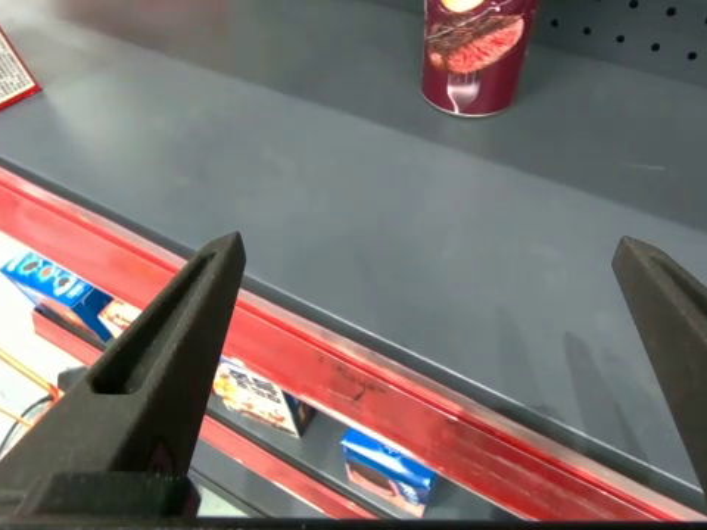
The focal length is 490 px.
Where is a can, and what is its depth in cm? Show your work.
Position in the image: (477, 30)
Opposite edges: (423, 58), (523, 58)
Size in pixels = 523 − 423 = 100 px
Real size ≈ 5.9 cm
Distance from the camera = focal length × real size ÷ size in pixels = 490 × 5.9 ÷ 100 = 28.9 cm
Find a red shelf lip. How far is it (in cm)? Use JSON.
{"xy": [542, 480], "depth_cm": 18.5}
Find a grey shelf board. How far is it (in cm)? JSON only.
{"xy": [229, 115], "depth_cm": 30.6}
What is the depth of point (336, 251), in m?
0.241
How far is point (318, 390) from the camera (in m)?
0.213
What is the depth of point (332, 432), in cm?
52.7
